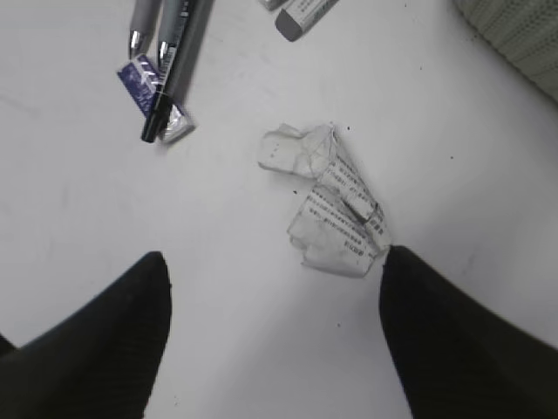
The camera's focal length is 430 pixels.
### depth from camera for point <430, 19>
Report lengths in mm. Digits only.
235

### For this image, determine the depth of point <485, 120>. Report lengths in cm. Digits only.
23.2

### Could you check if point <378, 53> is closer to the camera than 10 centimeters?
Nope

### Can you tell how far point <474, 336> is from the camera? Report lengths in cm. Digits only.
7.7

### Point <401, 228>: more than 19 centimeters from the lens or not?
Yep

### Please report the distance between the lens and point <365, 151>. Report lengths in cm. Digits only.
23.9

